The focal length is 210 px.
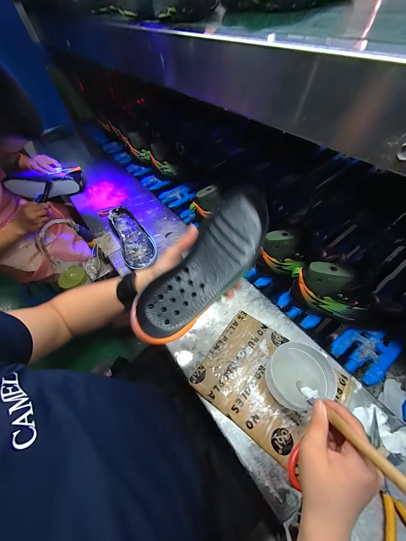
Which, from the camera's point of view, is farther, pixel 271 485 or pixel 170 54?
pixel 170 54

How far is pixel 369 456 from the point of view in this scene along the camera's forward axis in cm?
18.4

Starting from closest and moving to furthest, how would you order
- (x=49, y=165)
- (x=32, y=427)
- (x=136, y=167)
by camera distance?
(x=32, y=427) < (x=49, y=165) < (x=136, y=167)

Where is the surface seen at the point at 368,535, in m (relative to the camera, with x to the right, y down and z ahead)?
(0.221, 0.355, 0.281)

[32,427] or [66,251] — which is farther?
[66,251]

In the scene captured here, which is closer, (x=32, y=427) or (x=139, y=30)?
(x=32, y=427)

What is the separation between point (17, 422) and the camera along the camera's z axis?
152 millimetres

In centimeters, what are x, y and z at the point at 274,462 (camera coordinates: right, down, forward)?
(11.0, 29.7, 32.6)

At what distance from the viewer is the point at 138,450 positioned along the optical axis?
205mm

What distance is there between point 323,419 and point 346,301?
265 mm

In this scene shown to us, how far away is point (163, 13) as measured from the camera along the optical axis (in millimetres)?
392

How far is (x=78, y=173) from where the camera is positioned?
0.763m

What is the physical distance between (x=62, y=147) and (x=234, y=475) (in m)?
1.445

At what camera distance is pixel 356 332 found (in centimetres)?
45.5

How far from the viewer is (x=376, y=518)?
0.944 ft

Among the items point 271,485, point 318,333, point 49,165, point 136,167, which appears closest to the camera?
point 271,485

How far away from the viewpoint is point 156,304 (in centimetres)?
26.7

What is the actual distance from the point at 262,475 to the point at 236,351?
0.179m

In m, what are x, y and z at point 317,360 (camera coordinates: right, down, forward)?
(0.185, 0.146, 0.340)

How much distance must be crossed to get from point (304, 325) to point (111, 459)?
432 mm

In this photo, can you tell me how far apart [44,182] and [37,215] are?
4.65 inches

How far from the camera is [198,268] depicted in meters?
0.288

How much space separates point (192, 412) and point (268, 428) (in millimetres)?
148
